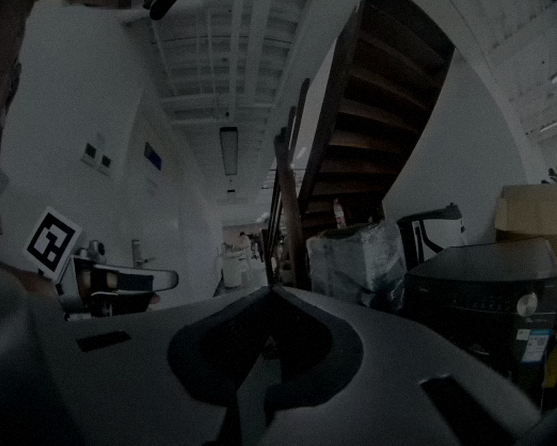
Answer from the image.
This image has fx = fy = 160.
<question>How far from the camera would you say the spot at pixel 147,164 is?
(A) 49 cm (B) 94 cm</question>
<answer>B</answer>
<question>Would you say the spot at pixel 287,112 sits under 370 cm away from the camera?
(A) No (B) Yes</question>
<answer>B</answer>
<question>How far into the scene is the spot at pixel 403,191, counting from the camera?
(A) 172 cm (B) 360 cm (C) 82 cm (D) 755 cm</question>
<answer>A</answer>
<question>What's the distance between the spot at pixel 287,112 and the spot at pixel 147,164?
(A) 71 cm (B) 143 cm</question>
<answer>B</answer>
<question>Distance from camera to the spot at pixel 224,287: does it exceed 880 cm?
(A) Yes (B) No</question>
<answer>B</answer>
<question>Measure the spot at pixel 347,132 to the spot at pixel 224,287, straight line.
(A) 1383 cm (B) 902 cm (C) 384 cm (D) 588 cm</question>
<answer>C</answer>
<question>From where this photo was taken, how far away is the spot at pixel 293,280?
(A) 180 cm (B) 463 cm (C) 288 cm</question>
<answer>A</answer>
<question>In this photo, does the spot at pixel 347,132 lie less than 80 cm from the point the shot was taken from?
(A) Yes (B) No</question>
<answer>B</answer>
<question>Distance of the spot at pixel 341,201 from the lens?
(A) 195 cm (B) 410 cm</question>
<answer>A</answer>
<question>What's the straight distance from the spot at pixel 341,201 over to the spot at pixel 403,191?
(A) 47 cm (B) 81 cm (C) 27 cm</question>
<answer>B</answer>
